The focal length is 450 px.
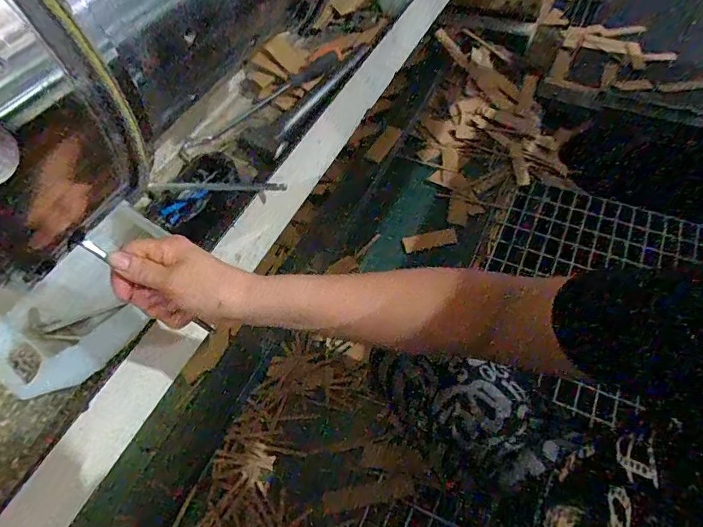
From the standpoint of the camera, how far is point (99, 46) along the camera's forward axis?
28.1cm

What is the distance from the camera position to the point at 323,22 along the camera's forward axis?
35.86 inches

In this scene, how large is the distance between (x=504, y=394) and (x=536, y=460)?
3.53 inches

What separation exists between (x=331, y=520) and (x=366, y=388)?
0.775 feet

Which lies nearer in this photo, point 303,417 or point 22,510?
point 22,510

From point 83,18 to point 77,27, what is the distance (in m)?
0.010

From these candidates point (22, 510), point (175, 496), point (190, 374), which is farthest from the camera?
point (190, 374)

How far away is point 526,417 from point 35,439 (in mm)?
559

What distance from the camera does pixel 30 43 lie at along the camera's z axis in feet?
0.822

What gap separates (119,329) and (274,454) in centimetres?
45.3

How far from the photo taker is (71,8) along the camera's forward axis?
0.262 meters

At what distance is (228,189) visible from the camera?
1.998 ft

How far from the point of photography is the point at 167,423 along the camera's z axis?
33.34 inches

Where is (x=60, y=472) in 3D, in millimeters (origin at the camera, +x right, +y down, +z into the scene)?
(-305, 219, 472)

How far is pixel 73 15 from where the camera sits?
263 mm

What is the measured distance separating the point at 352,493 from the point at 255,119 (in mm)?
684

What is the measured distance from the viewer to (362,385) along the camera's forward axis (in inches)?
35.05

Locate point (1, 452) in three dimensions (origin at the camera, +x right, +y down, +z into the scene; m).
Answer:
(-0.370, 0.200, 0.477)

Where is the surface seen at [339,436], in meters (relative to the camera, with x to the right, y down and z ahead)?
(-0.022, 0.330, 0.859)

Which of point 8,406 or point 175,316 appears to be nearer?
point 175,316

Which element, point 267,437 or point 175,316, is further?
point 267,437

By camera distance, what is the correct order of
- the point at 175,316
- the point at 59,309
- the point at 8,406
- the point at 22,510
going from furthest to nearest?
the point at 59,309 > the point at 8,406 > the point at 22,510 > the point at 175,316

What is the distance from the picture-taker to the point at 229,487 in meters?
0.817
